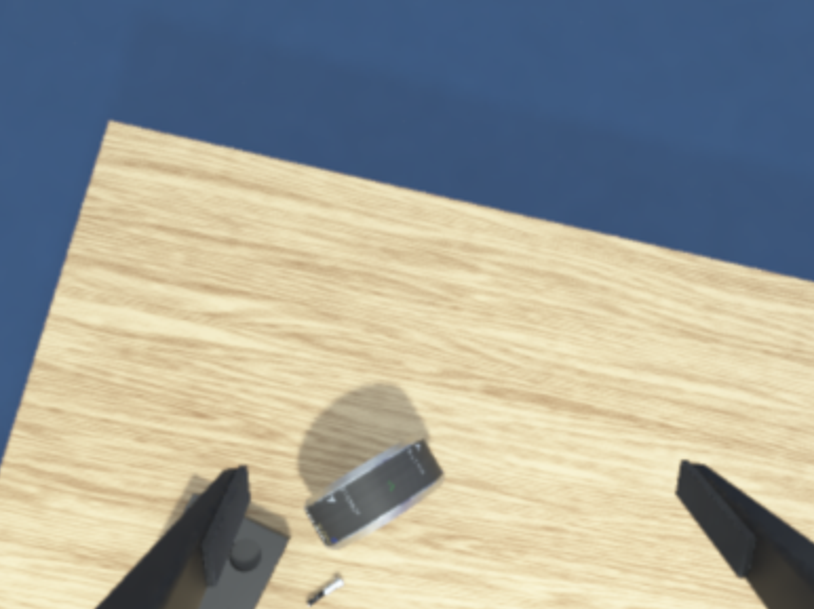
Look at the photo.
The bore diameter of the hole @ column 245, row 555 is 0.8 inches.
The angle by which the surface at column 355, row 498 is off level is 18 degrees.
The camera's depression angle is 73 degrees.
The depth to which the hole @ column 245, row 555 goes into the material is 0.4 inches.
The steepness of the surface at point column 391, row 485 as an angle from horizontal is 10 degrees.
